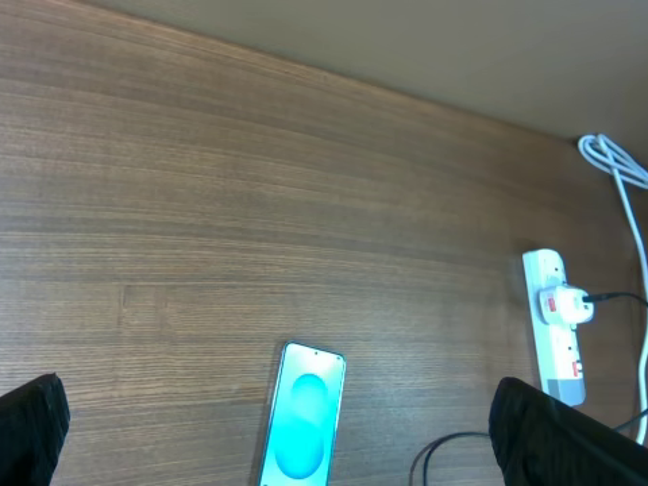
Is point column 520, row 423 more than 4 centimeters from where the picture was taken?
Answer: yes
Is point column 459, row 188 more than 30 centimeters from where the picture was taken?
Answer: yes
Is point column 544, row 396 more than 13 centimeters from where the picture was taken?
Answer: no
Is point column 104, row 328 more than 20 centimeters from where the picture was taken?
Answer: yes
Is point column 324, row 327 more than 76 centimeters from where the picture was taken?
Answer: no
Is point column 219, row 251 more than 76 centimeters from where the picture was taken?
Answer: no
